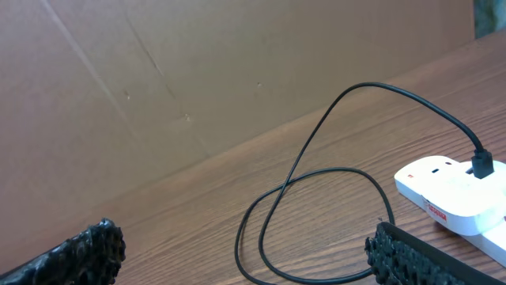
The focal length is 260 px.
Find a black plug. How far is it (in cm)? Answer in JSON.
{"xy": [482, 161], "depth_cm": 20.8}
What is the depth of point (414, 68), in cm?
57.5
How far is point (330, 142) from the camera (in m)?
0.476
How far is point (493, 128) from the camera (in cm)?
33.1
